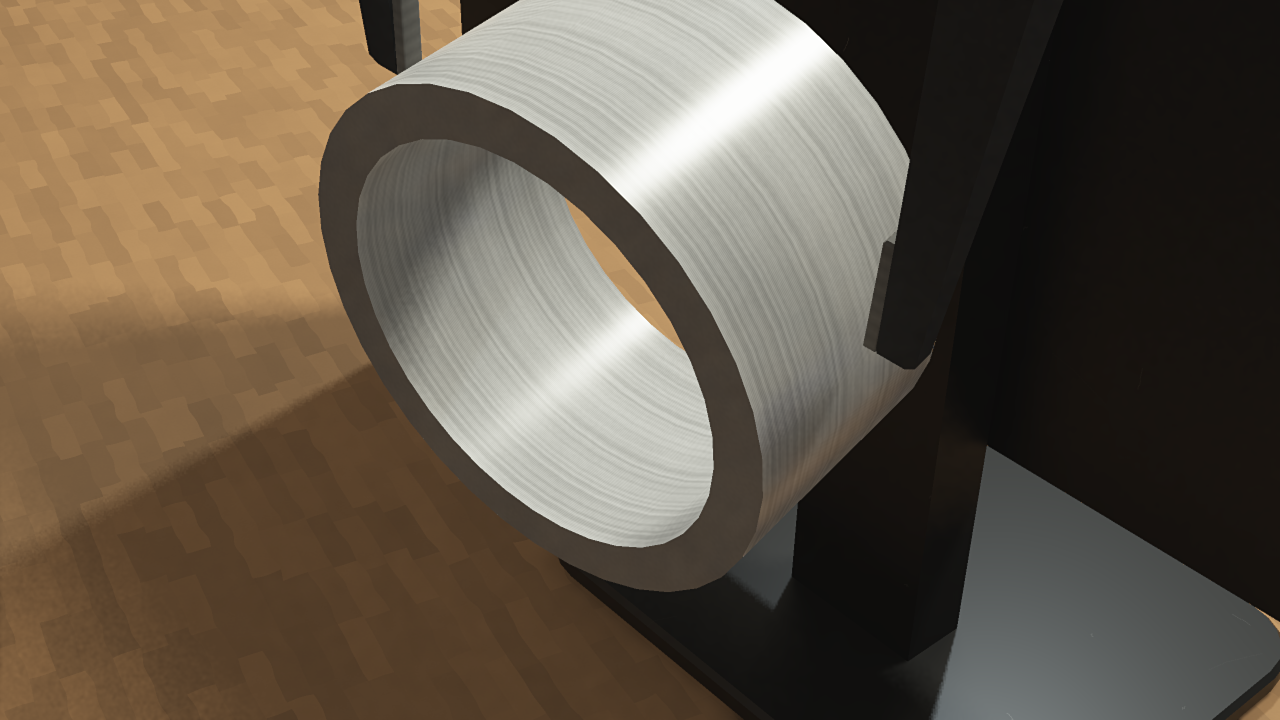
Prompt: Please tell me the depth of pixel column 1184, row 577 as seen from the camera.
A. 59.7 cm
B. 30.4 cm
C. 15.5 cm
D. 117.2 cm
Response: A

Prompt: What's the camera depth reading for pixel column 989, row 460?
A. 32.7 cm
B. 91.9 cm
C. 46.2 cm
D. 65.1 cm
Response: D

Prompt: Need depth of pixel column 495, row 84 from the camera.
A. 80.5 cm
B. 35.8 cm
C. 53.7 cm
D. 23.9 cm
Response: D

Prompt: Pixel column 688, row 231 is how far from the camera?
A. 146.7 cm
B. 42.7 cm
C. 23.0 cm
D. 79.1 cm
Response: C

